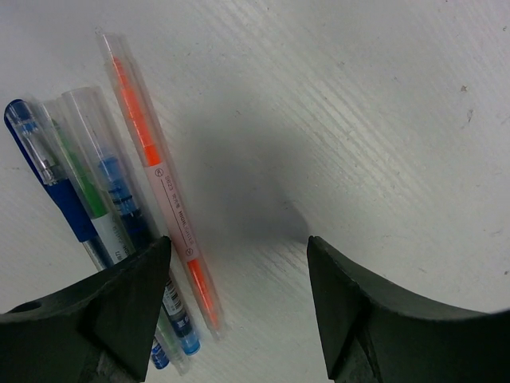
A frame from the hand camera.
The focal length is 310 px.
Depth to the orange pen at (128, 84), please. 13.1 cm
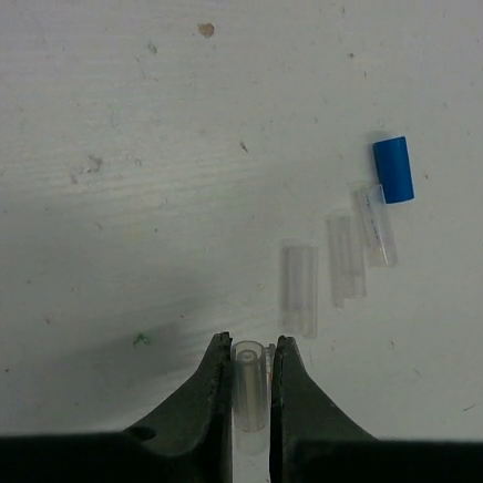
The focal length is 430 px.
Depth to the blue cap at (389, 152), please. 20.7 cm
